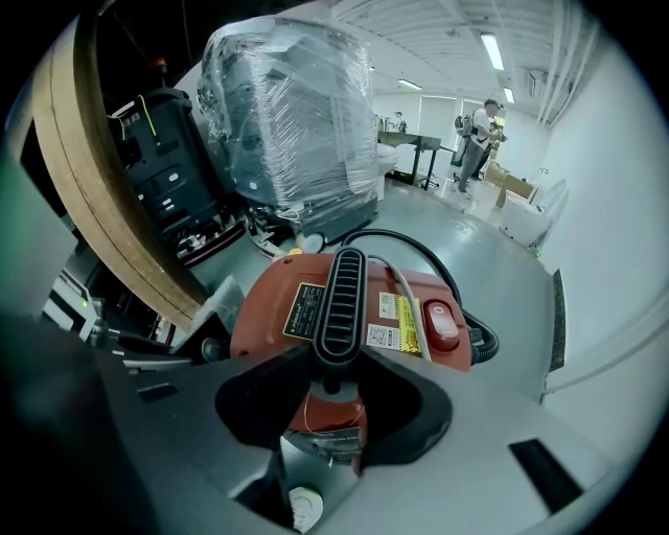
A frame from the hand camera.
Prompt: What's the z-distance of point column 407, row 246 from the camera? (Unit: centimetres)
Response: approx. 85.9 centimetres

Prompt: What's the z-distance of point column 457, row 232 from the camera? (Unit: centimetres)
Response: approx. 94.7 centimetres

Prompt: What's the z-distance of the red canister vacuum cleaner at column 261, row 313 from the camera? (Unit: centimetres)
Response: approx. 14.4 centimetres

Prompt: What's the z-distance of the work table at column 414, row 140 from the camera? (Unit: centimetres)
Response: approx. 134.6 centimetres

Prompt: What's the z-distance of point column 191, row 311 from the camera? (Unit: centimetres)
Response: approx. 46.1 centimetres

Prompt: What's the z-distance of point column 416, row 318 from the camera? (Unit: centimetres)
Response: approx. 13.5 centimetres

